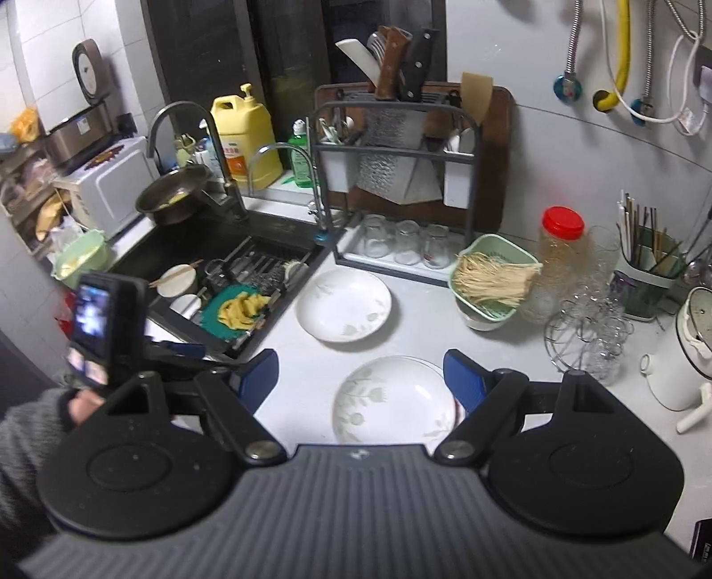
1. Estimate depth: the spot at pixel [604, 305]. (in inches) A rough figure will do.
18 in.
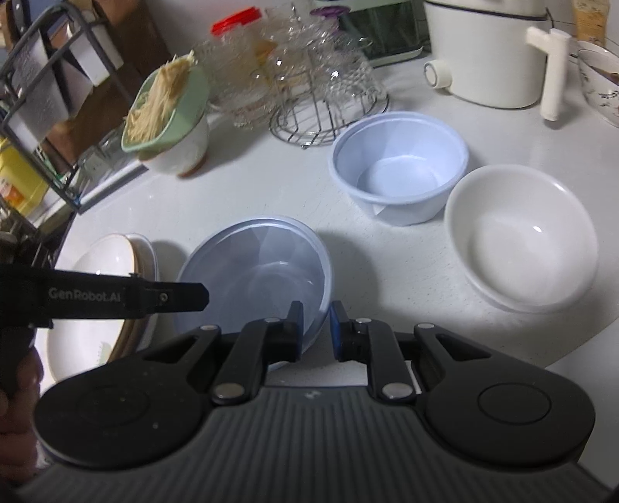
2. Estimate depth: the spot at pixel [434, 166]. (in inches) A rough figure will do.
10 in.
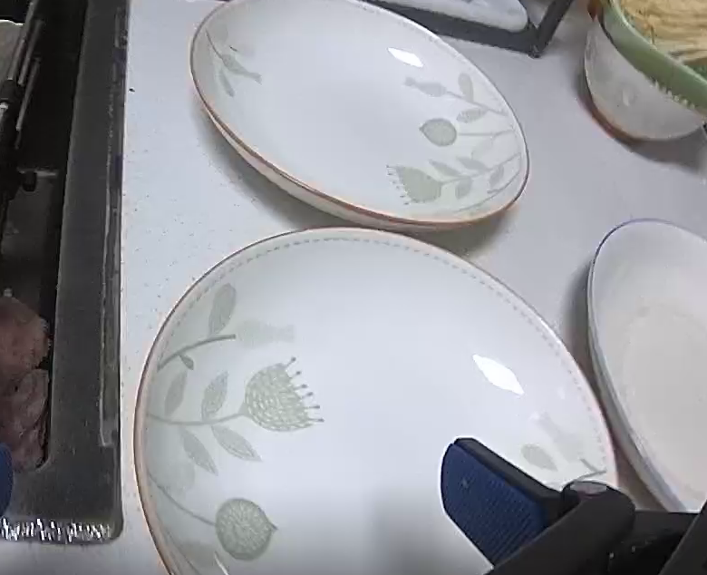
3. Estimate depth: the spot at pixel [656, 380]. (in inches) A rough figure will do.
13 in.
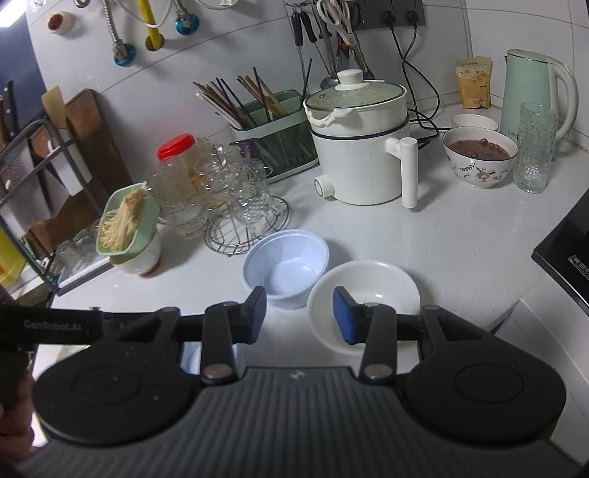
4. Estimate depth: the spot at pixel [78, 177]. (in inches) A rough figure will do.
16 in.
